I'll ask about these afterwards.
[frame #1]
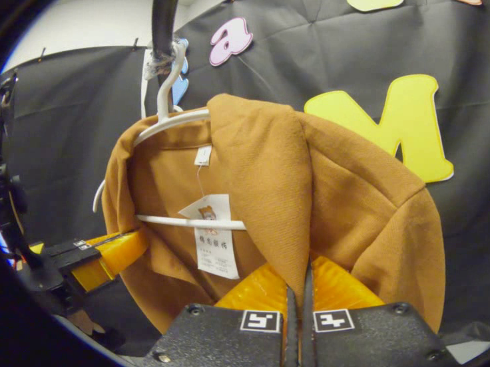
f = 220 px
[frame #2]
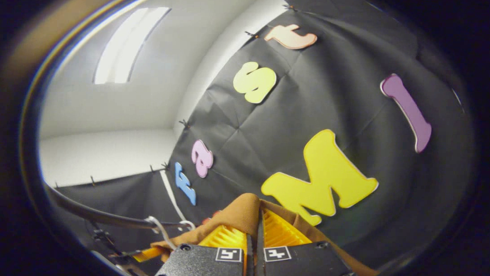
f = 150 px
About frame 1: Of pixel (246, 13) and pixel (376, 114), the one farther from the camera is pixel (246, 13).
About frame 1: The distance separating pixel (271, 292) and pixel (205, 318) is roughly 0.039 m.
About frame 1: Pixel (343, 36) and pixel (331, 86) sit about 0.191 m from each other.
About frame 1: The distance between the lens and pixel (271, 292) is 0.094 m.
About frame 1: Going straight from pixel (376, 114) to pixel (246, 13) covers 0.688 m.
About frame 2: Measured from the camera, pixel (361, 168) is 0.311 m away.
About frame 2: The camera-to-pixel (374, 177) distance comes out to 0.279 m.
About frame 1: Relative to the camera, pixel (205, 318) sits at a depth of 0.068 m.
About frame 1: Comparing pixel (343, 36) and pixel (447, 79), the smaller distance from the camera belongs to pixel (447, 79).
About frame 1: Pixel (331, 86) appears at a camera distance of 0.455 m.
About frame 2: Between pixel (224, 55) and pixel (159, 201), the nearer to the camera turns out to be pixel (159, 201).
